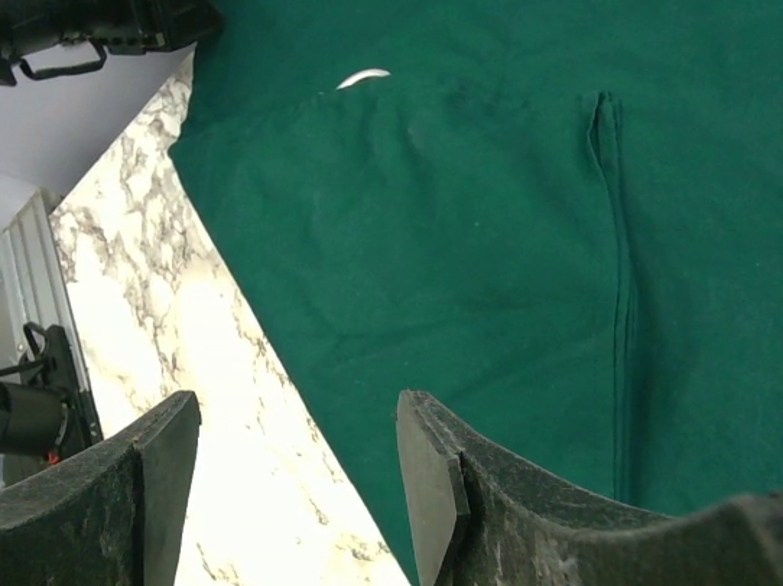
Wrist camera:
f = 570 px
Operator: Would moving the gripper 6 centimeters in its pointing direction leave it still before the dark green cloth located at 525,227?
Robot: yes
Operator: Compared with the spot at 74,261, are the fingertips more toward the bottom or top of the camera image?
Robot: bottom
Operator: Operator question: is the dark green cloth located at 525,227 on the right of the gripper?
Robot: yes
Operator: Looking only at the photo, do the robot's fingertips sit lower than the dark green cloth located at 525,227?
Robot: yes
